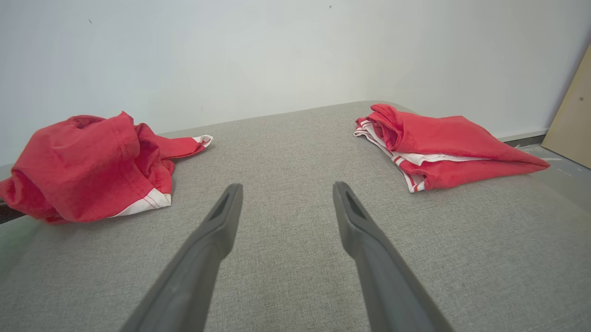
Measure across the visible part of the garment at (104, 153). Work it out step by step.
True size ~ 10.4 cm
Opposite edges: (102, 117), (110, 217)
Size in the image = sqrt((110 - 102)**2 + (217 - 117)**2) = 100 px
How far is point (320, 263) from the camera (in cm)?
19.4
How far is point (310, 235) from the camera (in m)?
0.21
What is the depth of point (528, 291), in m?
0.17
